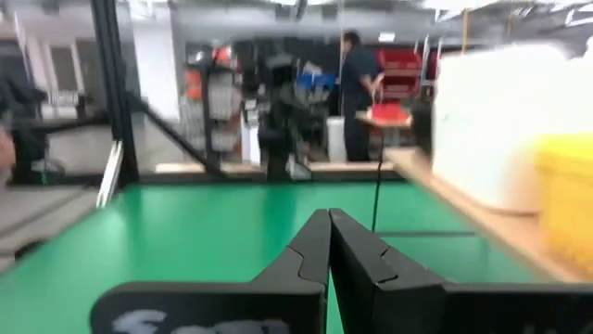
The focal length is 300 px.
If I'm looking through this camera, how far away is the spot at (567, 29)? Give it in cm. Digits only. 404.0
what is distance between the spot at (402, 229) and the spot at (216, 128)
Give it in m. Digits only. 2.382
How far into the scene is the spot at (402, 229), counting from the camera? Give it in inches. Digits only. 20.2
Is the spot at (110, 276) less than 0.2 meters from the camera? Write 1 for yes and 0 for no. 0
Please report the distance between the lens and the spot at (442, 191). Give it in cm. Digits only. 29.0
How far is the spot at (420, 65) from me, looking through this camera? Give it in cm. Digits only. 358.4
